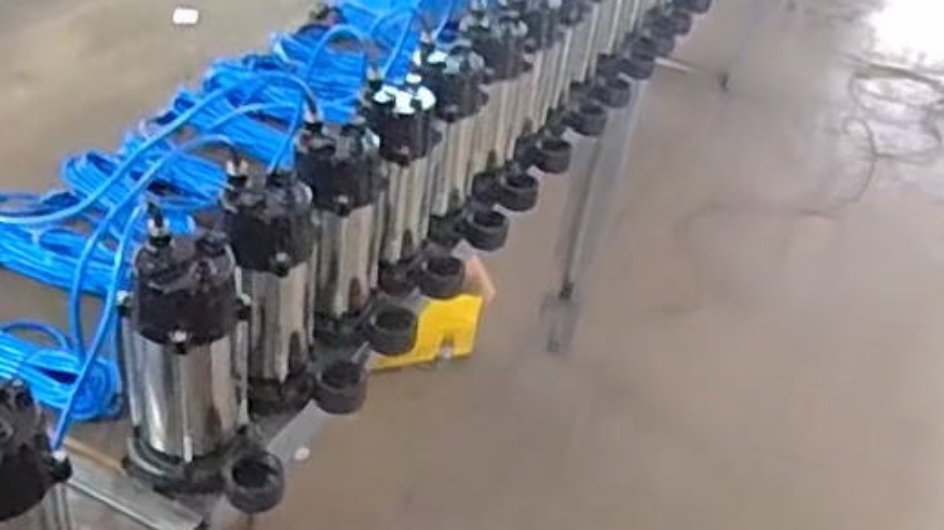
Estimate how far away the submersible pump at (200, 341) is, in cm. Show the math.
Edge pixels: (150, 205), (214, 493)
Actual size ≈ 26.7 cm
Apparent size = √((214 − 150)² + (493 − 205)²) = 295 px
Focal length ≈ 1020 px
Depth = focal length × actual size ÷ apparent size = 1020 × 26.7 ÷ 295 = 92.3 cm
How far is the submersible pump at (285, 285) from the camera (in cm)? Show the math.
Edge pixels: (239, 158), (281, 414)
Actual size ≈ 26.3 cm
Apparent size = √((281 − 239)² + (414 − 158)²) = 259 px
Depth = focal length × actual size ÷ apparent size = 1020 × 26.3 ÷ 259 = 103.6 cm
